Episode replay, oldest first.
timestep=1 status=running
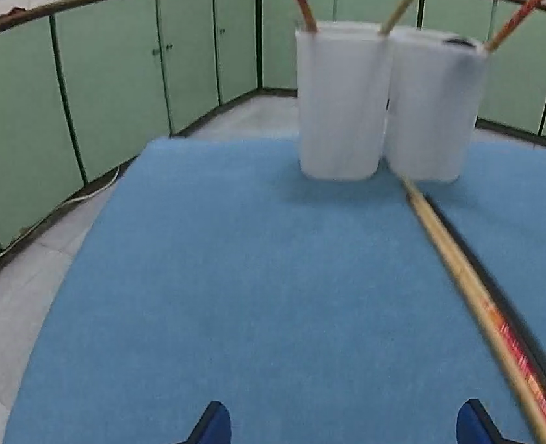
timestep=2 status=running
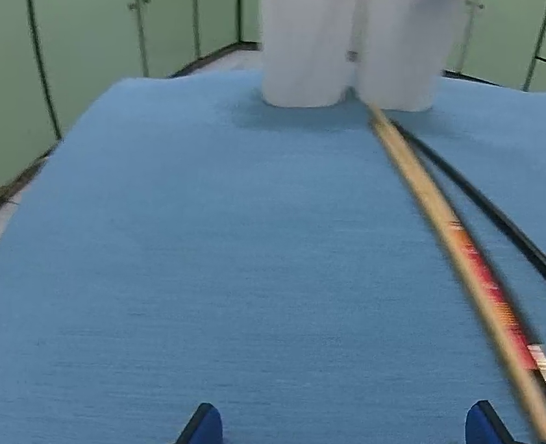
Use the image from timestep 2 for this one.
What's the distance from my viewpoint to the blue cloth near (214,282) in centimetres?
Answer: Around 17.6 cm.
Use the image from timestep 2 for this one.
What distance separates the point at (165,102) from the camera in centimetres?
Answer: The depth is 34.6 cm.
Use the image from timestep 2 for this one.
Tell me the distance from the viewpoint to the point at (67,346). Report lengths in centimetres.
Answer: Close to 15.2 cm.
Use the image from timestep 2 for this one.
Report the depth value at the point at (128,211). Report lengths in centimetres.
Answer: Close to 22.1 cm.
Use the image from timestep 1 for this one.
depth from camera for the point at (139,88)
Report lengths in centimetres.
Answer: That's 157.0 cm.
